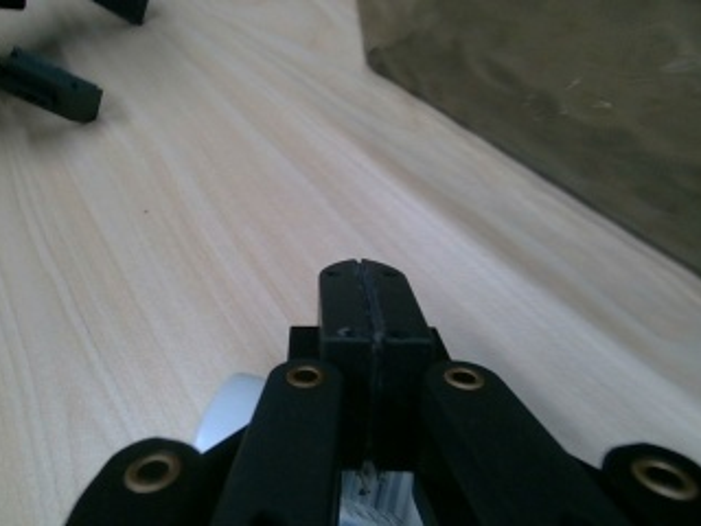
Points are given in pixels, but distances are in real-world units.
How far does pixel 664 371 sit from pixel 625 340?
1.2 centimetres

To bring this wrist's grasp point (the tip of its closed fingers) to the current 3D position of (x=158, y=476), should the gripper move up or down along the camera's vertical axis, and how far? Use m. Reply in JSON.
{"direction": "down", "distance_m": 0.019}

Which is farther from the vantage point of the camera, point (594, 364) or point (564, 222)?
point (564, 222)

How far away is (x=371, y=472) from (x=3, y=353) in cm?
16.6

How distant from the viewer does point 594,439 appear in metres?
0.13

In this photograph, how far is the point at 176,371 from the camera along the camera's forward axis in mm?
159

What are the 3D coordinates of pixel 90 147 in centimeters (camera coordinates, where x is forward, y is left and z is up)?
(22.6, 12.9, 5.7)

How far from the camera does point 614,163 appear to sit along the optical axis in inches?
5.79

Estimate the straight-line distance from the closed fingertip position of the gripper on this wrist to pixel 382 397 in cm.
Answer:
4.0

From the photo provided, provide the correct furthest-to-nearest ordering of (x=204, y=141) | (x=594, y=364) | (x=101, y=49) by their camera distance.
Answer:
(x=101, y=49), (x=204, y=141), (x=594, y=364)

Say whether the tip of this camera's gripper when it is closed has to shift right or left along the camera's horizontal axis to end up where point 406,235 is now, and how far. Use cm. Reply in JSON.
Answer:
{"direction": "right", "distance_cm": 2.0}

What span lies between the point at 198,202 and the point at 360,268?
0.12 m

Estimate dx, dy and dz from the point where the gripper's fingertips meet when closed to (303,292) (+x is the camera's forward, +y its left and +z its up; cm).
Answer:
(5.5, 1.6, -0.4)

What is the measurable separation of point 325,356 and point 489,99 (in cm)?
13.0

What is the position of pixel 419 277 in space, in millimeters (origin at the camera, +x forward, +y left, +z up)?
(165, -23, -5)

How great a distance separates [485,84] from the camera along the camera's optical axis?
16.7 cm

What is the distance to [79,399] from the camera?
0.520ft

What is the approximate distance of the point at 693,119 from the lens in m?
0.12

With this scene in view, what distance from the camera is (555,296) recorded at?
0.15 metres

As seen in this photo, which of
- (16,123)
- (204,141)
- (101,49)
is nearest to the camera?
(204,141)

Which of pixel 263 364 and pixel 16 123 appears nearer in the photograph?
pixel 263 364

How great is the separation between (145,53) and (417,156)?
0.17m

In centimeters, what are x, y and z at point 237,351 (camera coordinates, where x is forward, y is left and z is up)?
(16.0, 3.9, -3.0)

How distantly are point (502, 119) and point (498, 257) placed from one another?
50 mm

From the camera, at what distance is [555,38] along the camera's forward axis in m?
0.13

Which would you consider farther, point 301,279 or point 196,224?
point 196,224

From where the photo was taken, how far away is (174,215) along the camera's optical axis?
0.640ft
